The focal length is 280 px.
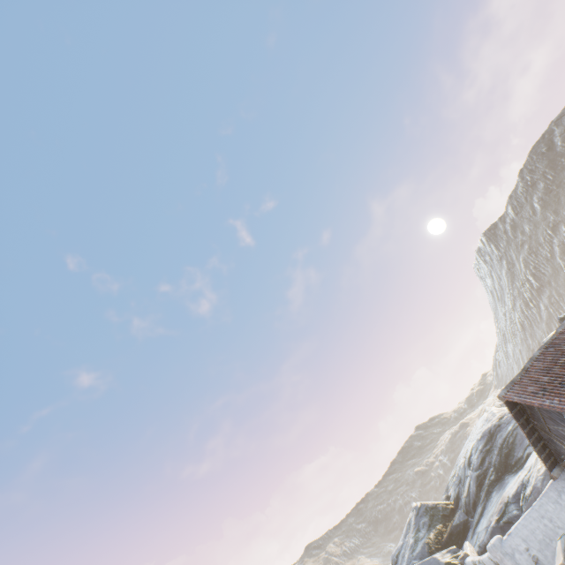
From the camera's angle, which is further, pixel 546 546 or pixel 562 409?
pixel 546 546

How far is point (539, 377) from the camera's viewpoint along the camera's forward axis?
12.0 meters

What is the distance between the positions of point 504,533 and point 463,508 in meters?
7.38

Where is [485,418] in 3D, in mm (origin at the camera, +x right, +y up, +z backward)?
(20540, -13768, -28516)

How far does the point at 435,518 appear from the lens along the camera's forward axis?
81.6 feet

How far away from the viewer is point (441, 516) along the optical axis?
82.2ft

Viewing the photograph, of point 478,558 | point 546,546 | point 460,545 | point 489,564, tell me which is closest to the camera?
point 546,546

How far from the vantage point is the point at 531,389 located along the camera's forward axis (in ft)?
38.5

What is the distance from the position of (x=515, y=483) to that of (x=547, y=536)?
9982 mm

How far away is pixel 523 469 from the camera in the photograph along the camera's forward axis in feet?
65.4

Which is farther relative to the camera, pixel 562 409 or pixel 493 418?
pixel 493 418

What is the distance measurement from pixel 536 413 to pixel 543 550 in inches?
209

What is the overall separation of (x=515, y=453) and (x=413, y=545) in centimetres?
1111

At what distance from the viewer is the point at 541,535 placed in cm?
1171

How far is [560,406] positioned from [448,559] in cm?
1616

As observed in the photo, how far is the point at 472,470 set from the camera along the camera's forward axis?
24.7 meters

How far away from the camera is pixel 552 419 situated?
1159 cm

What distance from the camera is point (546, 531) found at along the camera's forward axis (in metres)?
11.7

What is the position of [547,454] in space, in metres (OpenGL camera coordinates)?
(11.70, -7.57, -12.46)

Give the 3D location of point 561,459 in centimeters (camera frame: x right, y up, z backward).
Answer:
(1211, -769, -1228)

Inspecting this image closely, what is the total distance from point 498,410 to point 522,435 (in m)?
4.93

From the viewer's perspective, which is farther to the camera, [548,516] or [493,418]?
[493,418]

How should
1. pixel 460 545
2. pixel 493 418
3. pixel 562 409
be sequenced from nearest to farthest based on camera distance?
pixel 562 409 < pixel 460 545 < pixel 493 418
